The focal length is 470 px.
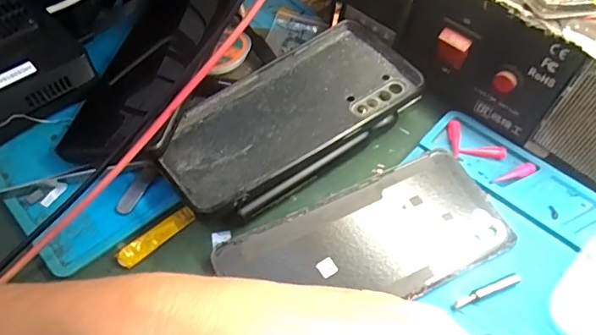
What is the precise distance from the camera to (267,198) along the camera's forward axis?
262 mm

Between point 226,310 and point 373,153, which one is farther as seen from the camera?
point 373,153

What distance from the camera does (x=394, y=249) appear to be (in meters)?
0.26

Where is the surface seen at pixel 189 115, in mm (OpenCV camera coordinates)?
(-66, -32, 288)

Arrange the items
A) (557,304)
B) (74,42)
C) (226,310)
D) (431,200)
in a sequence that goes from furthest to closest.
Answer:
(74,42) → (431,200) → (557,304) → (226,310)

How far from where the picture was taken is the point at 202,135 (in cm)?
28.2

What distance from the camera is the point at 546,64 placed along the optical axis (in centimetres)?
25.1

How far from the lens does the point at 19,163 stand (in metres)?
0.28

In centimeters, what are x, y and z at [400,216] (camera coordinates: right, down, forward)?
(5.7, 2.7, 26.7)

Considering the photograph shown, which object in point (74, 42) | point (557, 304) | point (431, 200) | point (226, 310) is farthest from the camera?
point (74, 42)

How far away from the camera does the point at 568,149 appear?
0.28 metres

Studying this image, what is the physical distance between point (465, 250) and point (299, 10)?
21.8 cm

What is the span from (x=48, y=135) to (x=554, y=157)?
0.31 metres

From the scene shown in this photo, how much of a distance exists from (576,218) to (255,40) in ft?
0.75

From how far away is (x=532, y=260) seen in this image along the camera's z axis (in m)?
0.25

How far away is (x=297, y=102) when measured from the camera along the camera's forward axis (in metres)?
0.29

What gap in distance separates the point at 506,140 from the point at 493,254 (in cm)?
7.8

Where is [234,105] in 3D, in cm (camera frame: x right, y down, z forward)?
(-3.9, -3.9, 29.5)

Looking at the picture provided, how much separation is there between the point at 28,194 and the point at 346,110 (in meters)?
0.19

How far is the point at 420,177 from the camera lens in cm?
28.2

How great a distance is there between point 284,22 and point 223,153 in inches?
5.33

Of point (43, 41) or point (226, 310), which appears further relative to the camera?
point (43, 41)

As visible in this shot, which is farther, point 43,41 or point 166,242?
point 43,41
